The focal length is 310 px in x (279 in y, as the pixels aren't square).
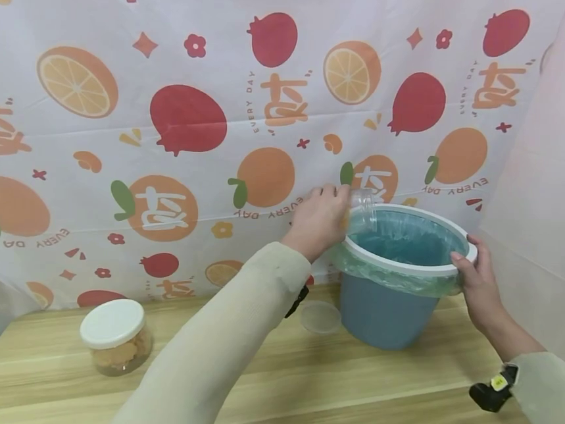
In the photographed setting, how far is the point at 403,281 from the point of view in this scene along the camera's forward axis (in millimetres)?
484

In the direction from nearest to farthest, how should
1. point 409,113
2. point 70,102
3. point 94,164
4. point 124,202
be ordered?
1. point 70,102
2. point 94,164
3. point 124,202
4. point 409,113

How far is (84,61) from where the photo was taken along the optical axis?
0.40 m

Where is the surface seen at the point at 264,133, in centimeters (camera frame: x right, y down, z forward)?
(-3.1, -14.8, 51.8)

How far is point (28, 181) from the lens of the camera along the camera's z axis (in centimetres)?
46.9

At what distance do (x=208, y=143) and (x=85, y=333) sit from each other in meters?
0.40

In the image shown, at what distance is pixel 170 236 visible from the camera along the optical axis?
1.923 ft

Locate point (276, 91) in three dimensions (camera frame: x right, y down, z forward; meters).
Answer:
(-0.011, -0.214, 0.489)

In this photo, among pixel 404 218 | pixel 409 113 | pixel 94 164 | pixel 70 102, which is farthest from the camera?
pixel 404 218

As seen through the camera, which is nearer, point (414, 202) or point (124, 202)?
point (124, 202)

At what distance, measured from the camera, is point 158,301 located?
695 millimetres

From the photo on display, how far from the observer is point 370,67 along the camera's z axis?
0.51m

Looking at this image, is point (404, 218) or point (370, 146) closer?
point (370, 146)

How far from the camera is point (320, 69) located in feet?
1.61

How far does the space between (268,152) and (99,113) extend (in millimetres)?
269

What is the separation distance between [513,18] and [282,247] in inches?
23.38

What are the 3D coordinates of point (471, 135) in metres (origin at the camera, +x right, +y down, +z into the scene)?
(0.388, -0.176, 0.656)

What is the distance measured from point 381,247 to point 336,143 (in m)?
0.27

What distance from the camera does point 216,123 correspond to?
0.49m

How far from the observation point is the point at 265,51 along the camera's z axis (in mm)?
453

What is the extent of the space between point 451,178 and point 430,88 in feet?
0.79

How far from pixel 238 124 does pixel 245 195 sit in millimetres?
145

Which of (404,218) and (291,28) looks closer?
(291,28)
